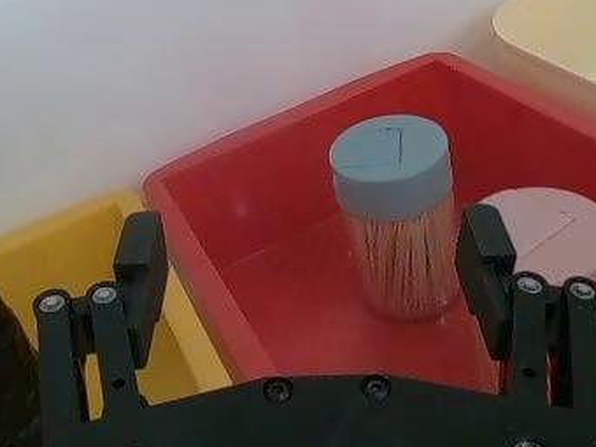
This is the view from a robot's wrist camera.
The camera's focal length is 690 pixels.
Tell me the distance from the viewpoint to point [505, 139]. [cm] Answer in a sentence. The camera sees point [505, 139] at a depth of 33.6 cm.
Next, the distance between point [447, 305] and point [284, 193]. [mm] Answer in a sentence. A string stretched from point [447, 305] to point [284, 193] would measure 103 mm.
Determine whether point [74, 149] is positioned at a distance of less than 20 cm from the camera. No
